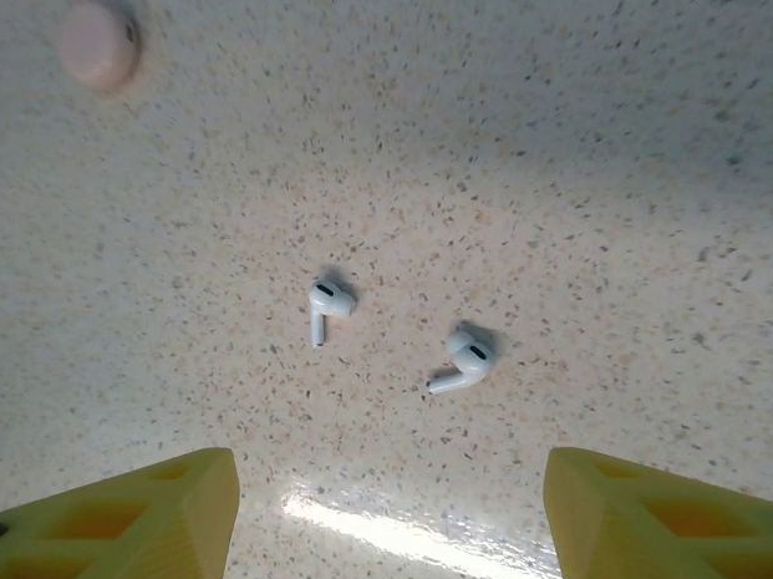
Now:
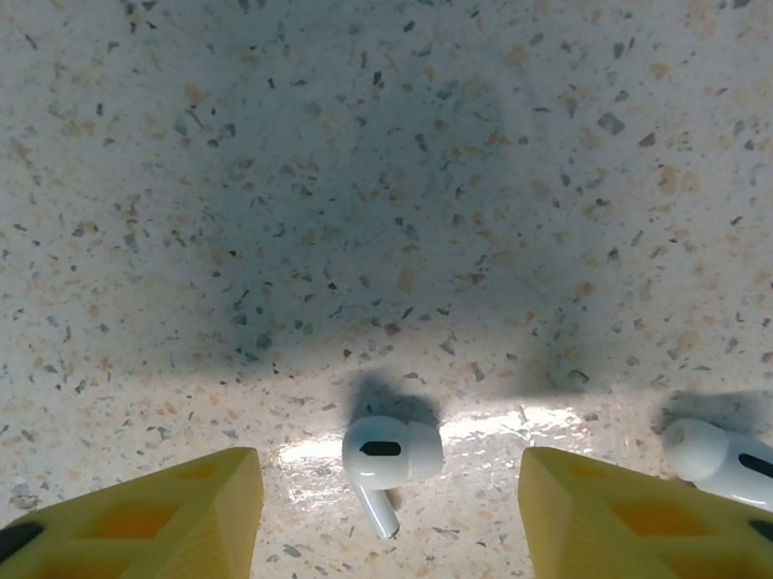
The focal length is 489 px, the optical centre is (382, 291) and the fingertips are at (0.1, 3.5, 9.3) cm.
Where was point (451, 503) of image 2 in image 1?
[350, 346]
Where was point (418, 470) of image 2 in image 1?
[337, 309]
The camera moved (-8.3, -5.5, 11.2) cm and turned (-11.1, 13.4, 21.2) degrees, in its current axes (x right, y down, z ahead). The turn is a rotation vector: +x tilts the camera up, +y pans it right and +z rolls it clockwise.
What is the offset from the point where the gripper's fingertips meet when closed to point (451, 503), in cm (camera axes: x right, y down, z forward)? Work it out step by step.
Match in image 1: (350, 346)
Lens distortion: small
With the camera's turn undone = (350, 346) rotated by (11.1, -13.4, -21.2) degrees = (240, 283)
Disparity in y = 283 - 503 = -220 px
Pixels from centre = 283 - 291 = -8 px
Depth = (focal length * move down - pixels from centre * move ahead) / disparity = (489 * (-5.5) - (-8) * 11.2) / (-220) = (-2689.5 - (-89.6)) / (-220) = -2599.9 / (-220) = 11.8 cm
Right of the camera = (x - centre x) * depth / focal length = (451 - 382) * 11.8 / 489 = 1.7 cm
Down from the camera = (y - centre y) * depth / focal length = (503 - 291) * 11.8 / 489 = 5.1 cm
From the fingertips = (right, down, depth) - fingertips = (1.7, 5.1, 11.8) - (0.1, 3.5, 9.3) = (1.6, 1.6, 2.5) cm
Would closing now pinch that exact spot? no
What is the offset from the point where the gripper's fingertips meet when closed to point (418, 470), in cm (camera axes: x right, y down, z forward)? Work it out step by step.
Match in image 1: (337, 309)
Lens distortion: small
With the camera's turn undone = (337, 309) rotated by (11.1, -13.4, -21.2) degrees = (211, 252)
Disparity in y = 252 - 470 = -218 px
Pixels from centre = 252 - 291 = -39 px
Depth = (focal length * move down - pixels from centre * move ahead) / disparity = (489 * (-5.5) - (-39) * 11.2) / (-218) = (-2689.5 - (-436.8)) / (-218) = -2252.7 / (-218) = 10.3 cm
Right of the camera = (x - centre x) * depth / focal length = (418 - 382) * 10.3 / 489 = 0.8 cm
Down from the camera = (y - centre y) * depth / focal length = (470 - 291) * 10.3 / 489 = 3.8 cm
From the fingertips = (right, down, depth) - fingertips = (0.8, 3.8, 10.3) - (0.1, 3.5, 9.3) = (0.7, 0.3, 1.0) cm
Would closing now pinch that exact spot? maybe
